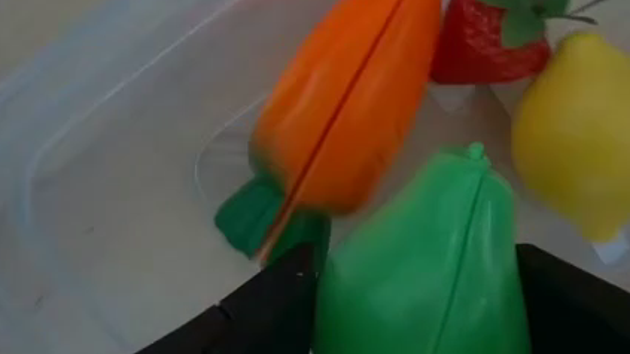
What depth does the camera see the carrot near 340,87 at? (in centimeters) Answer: 12.0 cm.
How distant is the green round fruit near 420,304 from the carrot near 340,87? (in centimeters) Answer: 5.8 cm.
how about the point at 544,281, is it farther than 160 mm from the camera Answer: Nope.
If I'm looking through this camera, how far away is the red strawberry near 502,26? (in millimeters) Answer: 121 mm.
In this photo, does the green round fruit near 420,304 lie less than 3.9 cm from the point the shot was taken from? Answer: Nope.
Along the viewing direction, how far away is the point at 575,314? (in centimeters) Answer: 7.2 cm.
